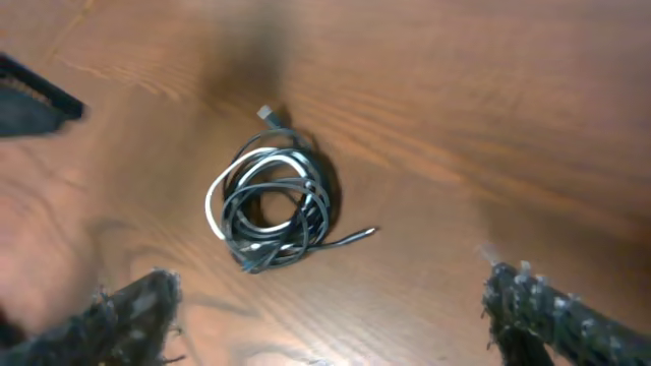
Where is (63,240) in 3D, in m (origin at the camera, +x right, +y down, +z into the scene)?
(-0.376, 0.086, 0.475)

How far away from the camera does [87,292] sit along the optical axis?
16.37 inches

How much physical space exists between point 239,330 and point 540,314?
296 mm

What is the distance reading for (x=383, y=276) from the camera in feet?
0.93

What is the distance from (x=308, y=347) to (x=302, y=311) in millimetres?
30

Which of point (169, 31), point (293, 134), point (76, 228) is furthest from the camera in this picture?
point (169, 31)

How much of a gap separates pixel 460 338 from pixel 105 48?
774 millimetres

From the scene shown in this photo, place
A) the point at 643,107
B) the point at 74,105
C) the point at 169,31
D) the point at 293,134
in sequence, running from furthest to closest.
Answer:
the point at 169,31
the point at 293,134
the point at 74,105
the point at 643,107

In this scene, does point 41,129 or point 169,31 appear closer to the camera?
point 41,129

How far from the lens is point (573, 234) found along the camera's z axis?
9.46 inches

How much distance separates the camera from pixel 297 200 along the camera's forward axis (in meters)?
0.34

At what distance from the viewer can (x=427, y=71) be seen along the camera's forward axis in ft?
1.12

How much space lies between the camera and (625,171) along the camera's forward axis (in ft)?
0.80

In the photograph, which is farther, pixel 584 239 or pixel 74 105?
pixel 74 105

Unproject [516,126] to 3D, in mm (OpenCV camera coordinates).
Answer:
(168, -48, 285)

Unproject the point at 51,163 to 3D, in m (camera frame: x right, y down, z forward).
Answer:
(-0.472, -0.032, 0.569)

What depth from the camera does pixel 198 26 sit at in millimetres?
545

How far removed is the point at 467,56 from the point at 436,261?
0.21m

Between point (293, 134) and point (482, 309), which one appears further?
point (293, 134)

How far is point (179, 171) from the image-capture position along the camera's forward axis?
1.418ft

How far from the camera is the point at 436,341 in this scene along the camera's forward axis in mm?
249

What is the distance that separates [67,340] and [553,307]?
98 mm

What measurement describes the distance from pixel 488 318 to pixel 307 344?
0.15 meters
